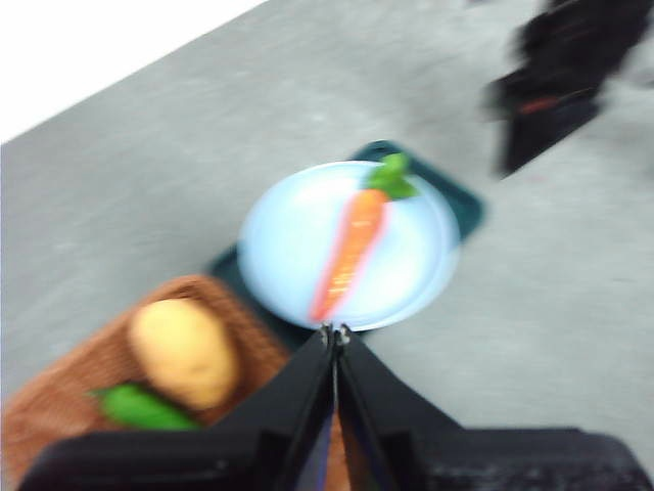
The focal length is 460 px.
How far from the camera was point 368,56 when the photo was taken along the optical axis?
2.159ft

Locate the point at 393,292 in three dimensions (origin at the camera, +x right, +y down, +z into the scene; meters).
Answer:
(0.056, 0.044, 0.439)

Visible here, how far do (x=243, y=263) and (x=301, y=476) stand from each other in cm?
40.5

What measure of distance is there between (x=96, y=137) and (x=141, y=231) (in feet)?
0.607

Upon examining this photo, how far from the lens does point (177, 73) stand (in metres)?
0.673

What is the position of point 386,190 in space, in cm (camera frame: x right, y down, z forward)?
(5.6, -5.9, 49.5)

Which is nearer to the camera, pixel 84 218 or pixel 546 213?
pixel 546 213

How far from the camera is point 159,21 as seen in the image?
663 millimetres

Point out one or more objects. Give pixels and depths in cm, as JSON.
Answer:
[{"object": "green vegetable", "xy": [143, 407], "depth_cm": 35.9}, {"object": "potato", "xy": [184, 349], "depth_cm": 35.0}, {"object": "plate", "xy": [419, 275], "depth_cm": 44.2}]

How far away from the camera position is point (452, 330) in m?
0.417

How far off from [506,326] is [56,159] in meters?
0.566

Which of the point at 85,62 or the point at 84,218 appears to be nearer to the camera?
the point at 84,218

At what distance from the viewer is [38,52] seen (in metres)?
0.578

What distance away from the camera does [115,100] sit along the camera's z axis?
2.129 ft

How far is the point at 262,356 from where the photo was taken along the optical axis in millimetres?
361

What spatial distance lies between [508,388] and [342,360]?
0.324 metres

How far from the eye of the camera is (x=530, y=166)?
52.0 cm

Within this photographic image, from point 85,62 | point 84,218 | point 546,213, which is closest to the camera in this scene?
point 546,213
